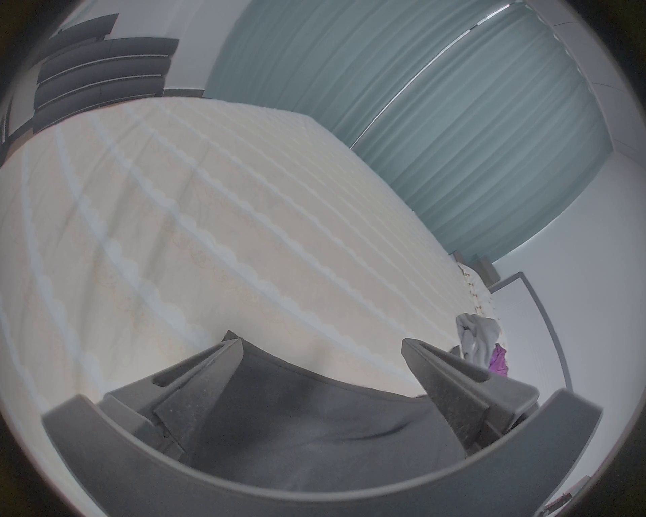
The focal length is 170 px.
### Estimate how far from the lens point column 231, row 272 is.
162 millimeters

### What depth does the camera see point column 346, row 185 at?
486 millimeters

### Any idea how far point column 306, row 134 is from point column 454, row 215?
1309 millimeters

### How far off is point column 440, row 166 from point column 427, row 219?
441 millimeters

### Tell me the distance between the camera and point column 454, row 215.
1199 millimeters

